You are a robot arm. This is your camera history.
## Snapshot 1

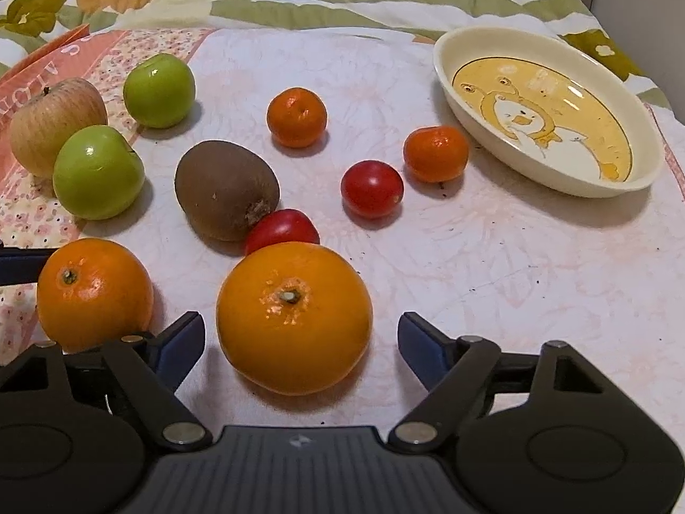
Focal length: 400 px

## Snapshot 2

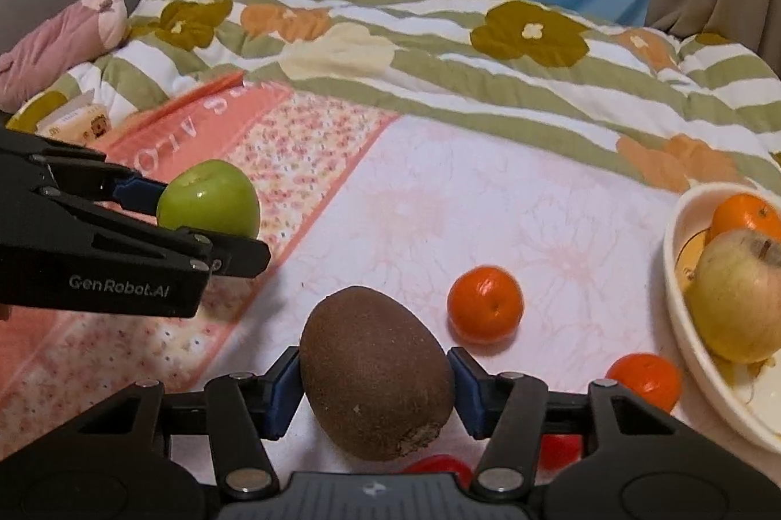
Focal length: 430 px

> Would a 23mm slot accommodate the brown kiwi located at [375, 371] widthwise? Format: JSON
{"estimate": false}
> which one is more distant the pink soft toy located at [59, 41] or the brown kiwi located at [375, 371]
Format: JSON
{"estimate": "pink soft toy"}
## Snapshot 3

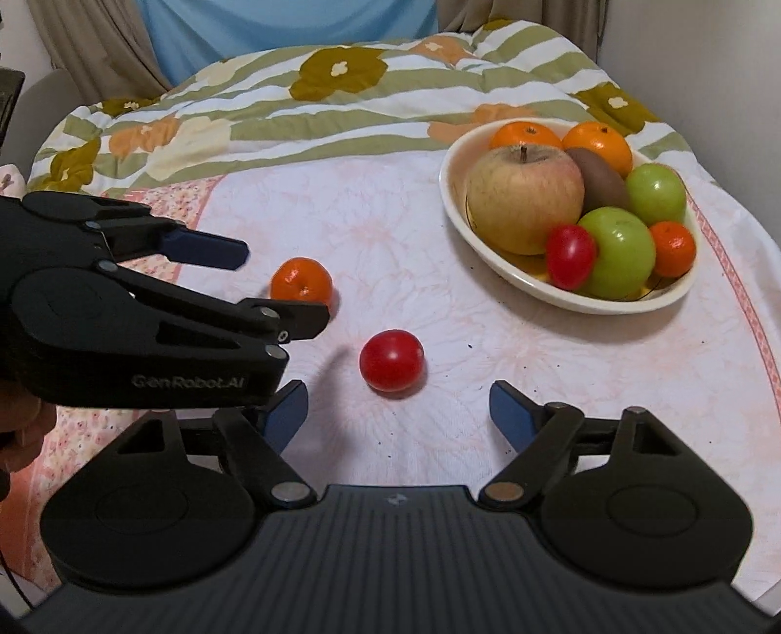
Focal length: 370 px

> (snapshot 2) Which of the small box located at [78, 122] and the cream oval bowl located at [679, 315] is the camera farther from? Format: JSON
{"estimate": "small box"}
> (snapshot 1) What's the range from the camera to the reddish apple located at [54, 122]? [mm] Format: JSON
{"estimate_mm": 205}
